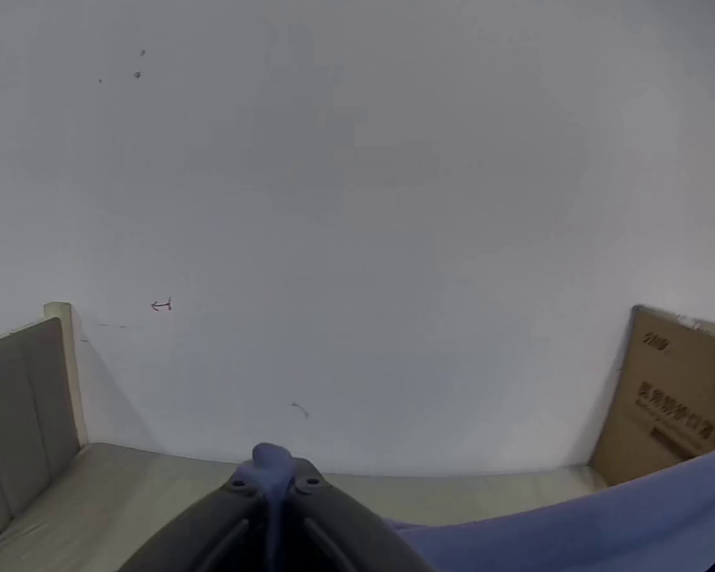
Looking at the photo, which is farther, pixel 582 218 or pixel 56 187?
pixel 582 218

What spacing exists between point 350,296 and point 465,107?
0.503 meters

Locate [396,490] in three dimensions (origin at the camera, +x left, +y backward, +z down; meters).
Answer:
(-0.114, -0.786, 0.481)

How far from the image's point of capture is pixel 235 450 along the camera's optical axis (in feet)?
2.635

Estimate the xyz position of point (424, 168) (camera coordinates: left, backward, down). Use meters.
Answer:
(-0.151, -0.768, -0.251)

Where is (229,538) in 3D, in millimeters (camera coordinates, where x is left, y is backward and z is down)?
(26, -64, 56)

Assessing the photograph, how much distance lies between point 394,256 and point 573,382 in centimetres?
62.6

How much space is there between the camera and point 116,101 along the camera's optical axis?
25.57 inches

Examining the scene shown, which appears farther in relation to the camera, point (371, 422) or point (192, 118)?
point (371, 422)

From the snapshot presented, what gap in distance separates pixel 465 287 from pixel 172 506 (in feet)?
2.616

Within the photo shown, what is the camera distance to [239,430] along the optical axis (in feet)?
2.620

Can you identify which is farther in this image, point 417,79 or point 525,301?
point 525,301

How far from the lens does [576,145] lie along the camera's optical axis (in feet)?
2.620

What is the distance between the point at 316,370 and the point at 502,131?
699mm

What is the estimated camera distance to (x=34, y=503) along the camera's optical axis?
0.456m

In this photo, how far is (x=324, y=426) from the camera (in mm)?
822

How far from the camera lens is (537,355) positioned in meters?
0.867

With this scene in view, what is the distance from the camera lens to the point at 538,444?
2.982 feet

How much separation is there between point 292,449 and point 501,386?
0.542 metres

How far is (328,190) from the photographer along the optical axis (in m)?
0.751

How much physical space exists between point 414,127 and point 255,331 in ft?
1.857
